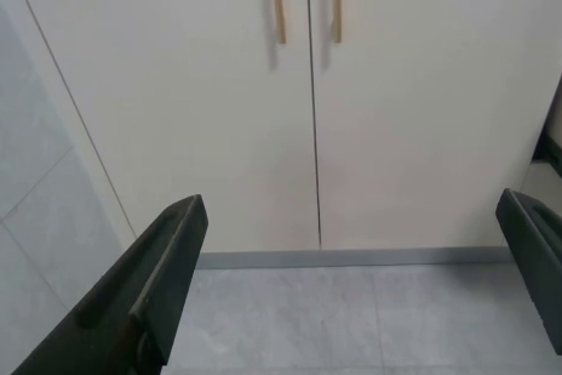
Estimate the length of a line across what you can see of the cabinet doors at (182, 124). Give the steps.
Physical size ≈ 39.0 cm
Edges: (85, 127), (312, 121)
Size in the image = √((312 − 85)² + (127 − 121)²) = 227 px
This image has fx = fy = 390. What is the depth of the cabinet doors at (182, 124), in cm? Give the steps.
Distance = focal length × physical size / size in the image = 390 × 39.0 / 227 = 67.0 cm
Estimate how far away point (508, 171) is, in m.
0.738
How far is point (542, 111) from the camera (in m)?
0.656
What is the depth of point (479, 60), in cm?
60.0
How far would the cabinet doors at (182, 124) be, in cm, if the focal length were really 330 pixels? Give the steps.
Distance = focal length × physical size / size in the image = 330 × 39.0 / 227 = 56.7 cm
